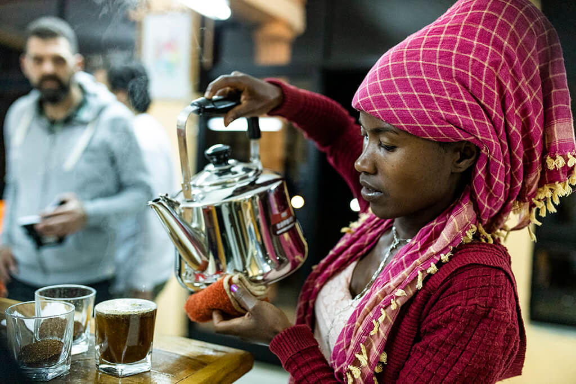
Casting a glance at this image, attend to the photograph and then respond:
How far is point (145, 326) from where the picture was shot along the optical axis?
0.73 meters

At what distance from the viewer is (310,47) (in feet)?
8.32

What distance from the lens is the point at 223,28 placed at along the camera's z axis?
2.72 metres

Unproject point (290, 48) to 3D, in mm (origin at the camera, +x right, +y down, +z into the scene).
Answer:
(13, -758, 2590)

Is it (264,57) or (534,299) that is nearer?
(534,299)

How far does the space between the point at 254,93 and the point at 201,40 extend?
1936mm

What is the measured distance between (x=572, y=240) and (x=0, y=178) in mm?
2341

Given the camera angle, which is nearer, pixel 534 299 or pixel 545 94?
pixel 545 94

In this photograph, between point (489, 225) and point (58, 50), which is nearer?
point (489, 225)

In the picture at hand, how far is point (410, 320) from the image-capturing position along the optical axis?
740 millimetres

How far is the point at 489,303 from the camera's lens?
2.22 ft

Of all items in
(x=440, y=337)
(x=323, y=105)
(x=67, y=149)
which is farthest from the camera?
(x=67, y=149)

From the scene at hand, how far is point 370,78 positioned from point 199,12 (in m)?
2.18

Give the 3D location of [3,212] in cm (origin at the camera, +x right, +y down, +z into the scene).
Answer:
(-114, 8, 198)

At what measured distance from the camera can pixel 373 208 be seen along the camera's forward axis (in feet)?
2.70

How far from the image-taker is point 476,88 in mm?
700

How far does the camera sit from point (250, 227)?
851 millimetres

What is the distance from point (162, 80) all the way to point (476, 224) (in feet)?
7.69

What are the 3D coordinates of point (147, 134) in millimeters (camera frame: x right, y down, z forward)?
(-643, -262, 2244)

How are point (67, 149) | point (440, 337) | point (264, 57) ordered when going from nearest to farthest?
point (440, 337) → point (67, 149) → point (264, 57)

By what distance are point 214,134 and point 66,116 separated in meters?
1.04

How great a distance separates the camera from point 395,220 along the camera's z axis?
3.10ft

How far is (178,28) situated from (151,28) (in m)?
0.17
